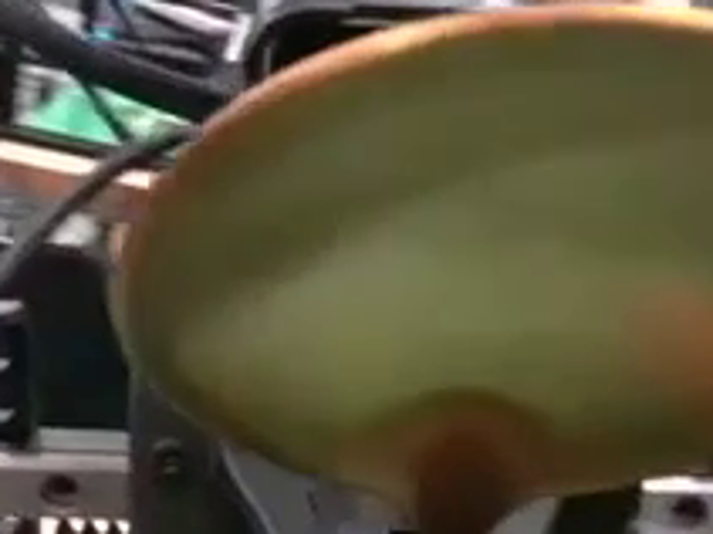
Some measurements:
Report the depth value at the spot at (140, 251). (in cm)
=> The camera is 8.0 cm from the spot at (140, 251).
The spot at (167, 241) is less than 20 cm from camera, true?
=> yes
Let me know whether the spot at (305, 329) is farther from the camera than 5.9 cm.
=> yes
